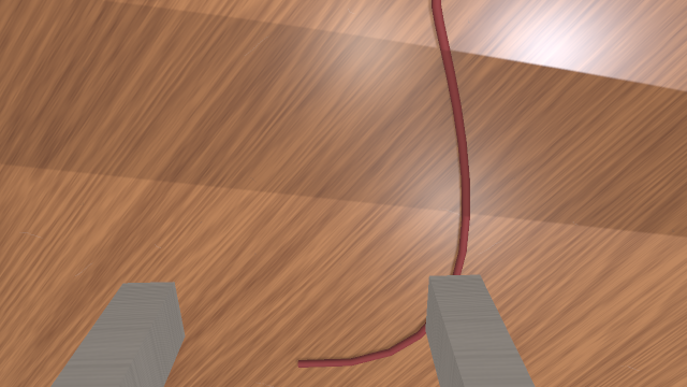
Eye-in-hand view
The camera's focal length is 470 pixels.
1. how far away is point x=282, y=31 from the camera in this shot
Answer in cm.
25.2
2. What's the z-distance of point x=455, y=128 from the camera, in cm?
26.9
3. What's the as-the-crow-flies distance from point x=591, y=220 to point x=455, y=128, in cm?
10.7
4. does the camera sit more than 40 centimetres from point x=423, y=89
No
